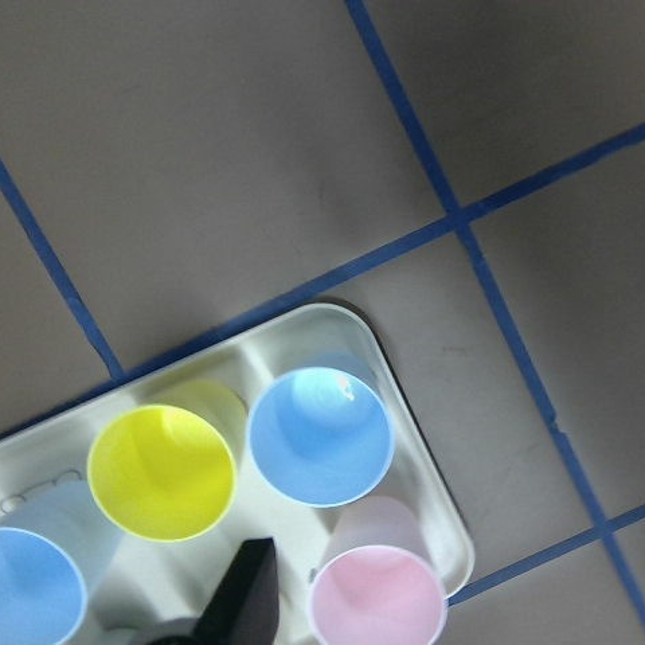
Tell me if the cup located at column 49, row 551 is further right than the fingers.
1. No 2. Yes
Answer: 1.
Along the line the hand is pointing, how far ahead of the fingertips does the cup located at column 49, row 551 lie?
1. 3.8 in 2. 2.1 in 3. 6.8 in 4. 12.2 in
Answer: 3.
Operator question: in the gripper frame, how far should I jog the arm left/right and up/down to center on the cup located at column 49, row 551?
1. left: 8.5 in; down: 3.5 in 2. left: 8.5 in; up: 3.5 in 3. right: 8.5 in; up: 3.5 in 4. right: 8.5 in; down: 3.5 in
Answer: 1.
